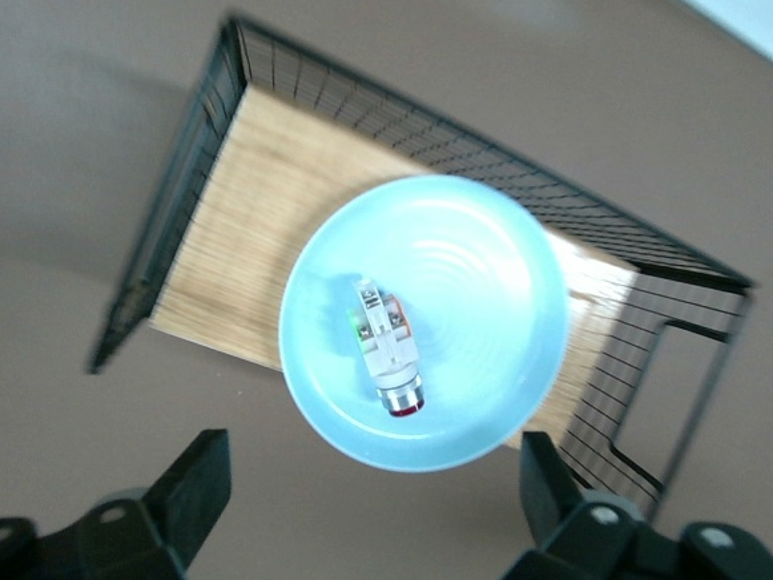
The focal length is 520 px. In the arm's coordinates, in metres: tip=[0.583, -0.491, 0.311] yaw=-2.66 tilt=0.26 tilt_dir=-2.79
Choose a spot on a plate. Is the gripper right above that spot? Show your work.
Plate: pixel (446, 244)
Going straight down, the gripper lands at: (324, 340)
Error right in the picture ~ 0.077 m
Error up in the picture ~ 0.056 m
Picture right, in the arm's axes = (cos(yaw), sin(yaw)) = (cos(-2.66), sin(-2.66)) = (-0.886, -0.463)
Picture up, in the arm's axes = (-sin(yaw), cos(yaw)) = (0.463, -0.886)
Move = error right * picture right + error up * picture up = 0.077 * (-0.886, -0.463) + 0.056 * (0.463, -0.886) = (-0.042, -0.085) m
Target = tip + move = (0.583, -0.491) + (-0.042, -0.085) = (0.541, -0.576) m
Distance to move = sqrt((-0.042)**2 + (-0.085)**2) = 0.095 m
Lined up (within 0.02 m)? 0.095 >= 0.02, so no
